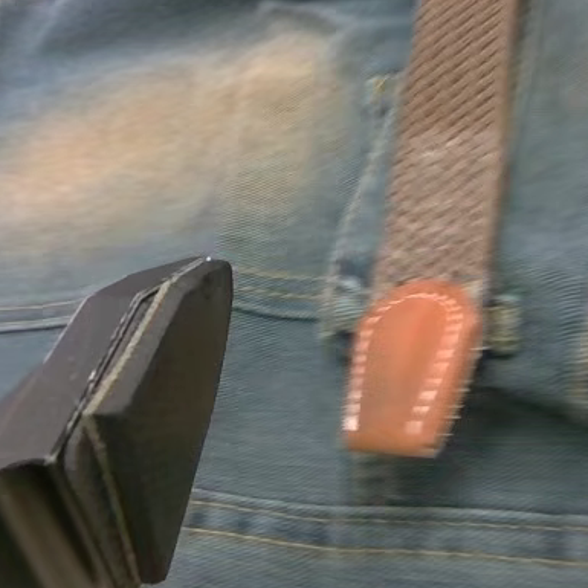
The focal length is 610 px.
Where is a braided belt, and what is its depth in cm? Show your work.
Position in the image: (448, 168)
Edge pixels: (391, 173), (502, 186)
Size in the image = √((502 - 391)² + (186 - 173)²) = 112 px
Real size ≈ 2.7 cm
Depth = focal length × real size / size in the image = 610 × 2.7 / 112 = 14.7 cm
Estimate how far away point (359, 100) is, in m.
0.186
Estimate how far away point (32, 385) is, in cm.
6.4
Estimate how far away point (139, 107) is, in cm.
22.3
